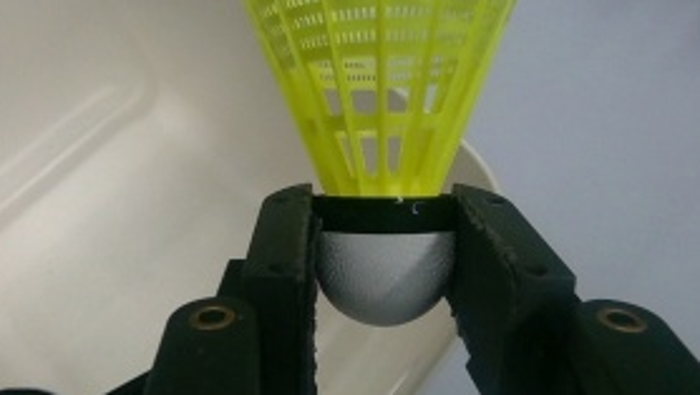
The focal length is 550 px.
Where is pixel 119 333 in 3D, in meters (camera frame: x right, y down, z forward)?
(-0.118, 0.070, 0.275)

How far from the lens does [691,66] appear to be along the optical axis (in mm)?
362

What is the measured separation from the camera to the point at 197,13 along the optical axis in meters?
0.227

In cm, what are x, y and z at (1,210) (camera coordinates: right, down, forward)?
(-19.4, 0.7, 29.7)

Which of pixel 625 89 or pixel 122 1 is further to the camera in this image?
pixel 625 89

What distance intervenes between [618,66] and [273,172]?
237mm

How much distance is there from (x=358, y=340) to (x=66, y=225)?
172 mm

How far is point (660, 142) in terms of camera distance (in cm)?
33.8

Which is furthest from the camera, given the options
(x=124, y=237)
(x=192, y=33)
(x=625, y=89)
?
(x=625, y=89)

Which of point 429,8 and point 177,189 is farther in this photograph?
point 177,189

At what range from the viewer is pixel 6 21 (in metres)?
0.259

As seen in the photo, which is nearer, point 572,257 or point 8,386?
point 8,386

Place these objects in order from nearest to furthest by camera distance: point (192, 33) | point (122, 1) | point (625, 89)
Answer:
point (192, 33)
point (122, 1)
point (625, 89)

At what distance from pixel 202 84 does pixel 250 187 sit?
6.2cm

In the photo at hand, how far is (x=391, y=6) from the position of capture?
72 mm

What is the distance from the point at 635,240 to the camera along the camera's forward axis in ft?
1.027

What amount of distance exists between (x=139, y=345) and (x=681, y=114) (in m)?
0.347

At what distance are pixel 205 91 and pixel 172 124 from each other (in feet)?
0.152

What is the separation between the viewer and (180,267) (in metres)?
0.290

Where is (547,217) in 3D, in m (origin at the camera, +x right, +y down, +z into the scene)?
(0.113, 0.012, 0.317)

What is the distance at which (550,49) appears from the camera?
1.198 feet

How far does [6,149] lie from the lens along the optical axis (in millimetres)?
298

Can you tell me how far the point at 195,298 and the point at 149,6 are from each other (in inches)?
5.80
